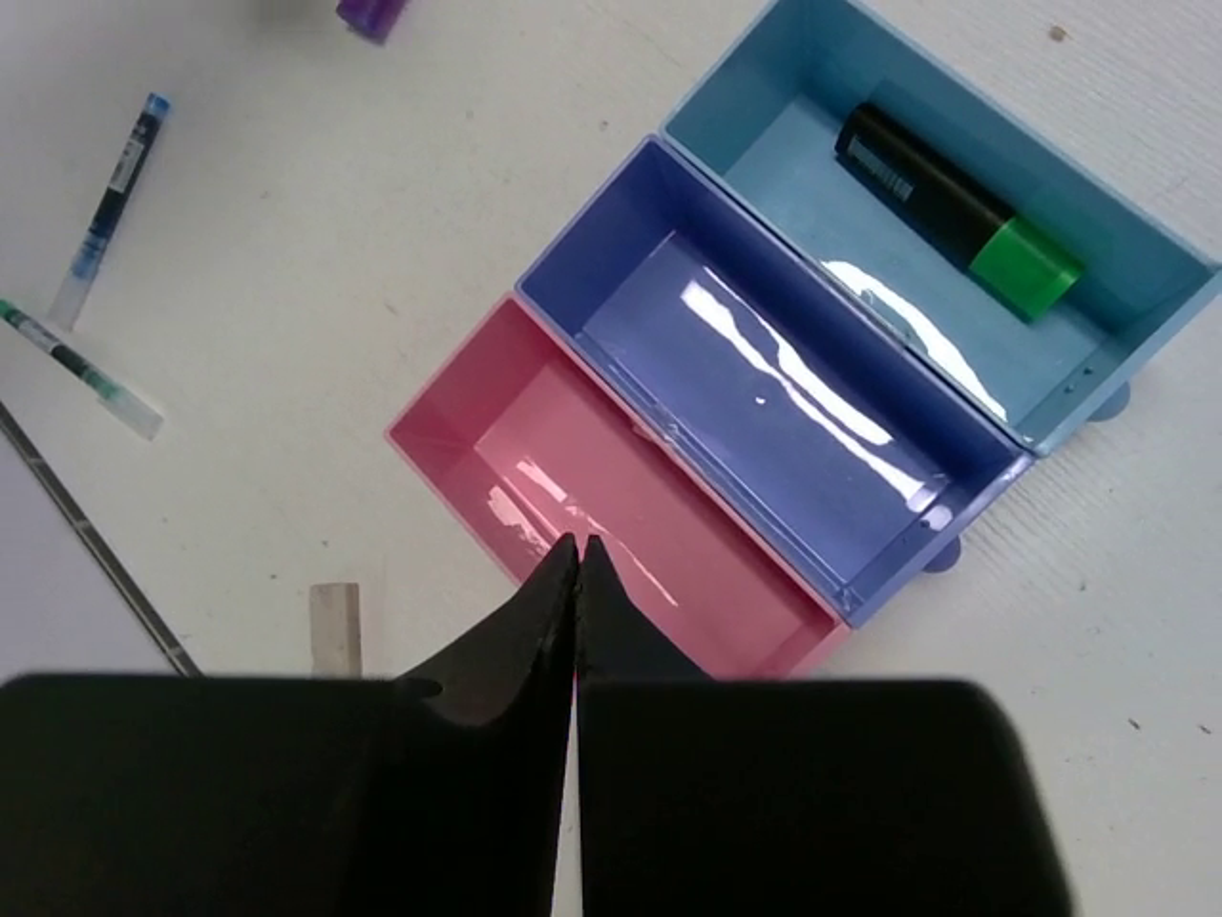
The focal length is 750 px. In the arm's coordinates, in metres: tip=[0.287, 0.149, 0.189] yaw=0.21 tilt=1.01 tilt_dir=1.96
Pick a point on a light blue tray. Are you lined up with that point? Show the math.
Light blue tray: pixel (1148, 256)
Where the gripper would land, going straight down: (708, 548)
Error right in the image: about 0.146 m
Error up in the image: about 0.092 m
Image right, in the arm's axes = (cos(yaw), sin(yaw)) = (cos(0.21), sin(0.21)) = (0.978, 0.208)
Image up, in the arm's axes = (-sin(yaw), cos(yaw)) = (-0.208, 0.978)
Move = error right * image right + error up * image up = 0.146 * (0.978, 0.208) + 0.092 * (-0.208, 0.978) = (0.124, 0.120) m
New position = tip + move = (0.287, 0.149) + (0.124, 0.120) = (0.411, 0.269) m
Length of the move = sqrt(0.124^2 + 0.120^2) = 0.173 m
Lined up (within 0.02 m)? 0.173 >= 0.02, so no
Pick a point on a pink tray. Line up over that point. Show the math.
Pink tray: pixel (659, 522)
Where the gripper would land, going straight down: (708, 548)
Error right in the image: about -0.020 m
Error up in the image: about 0.010 m
Image right, in the arm's axes = (cos(yaw), sin(yaw)) = (cos(0.21), sin(0.21)) = (0.978, 0.208)
Image up, in the arm's axes = (-sin(yaw), cos(yaw)) = (-0.208, 0.978)
Move = error right * image right + error up * image up = -0.020 * (0.978, 0.208) + 0.010 * (-0.208, 0.978) = (-0.022, 0.006) m
New position = tip + move = (0.287, 0.149) + (-0.022, 0.006) = (0.265, 0.155) m
Length of the move = sqrt((-0.022)^2 + 0.006^2) = 0.023 m
Lined up to begin with (within 0.02 m)? 0.023 >= 0.02, so no
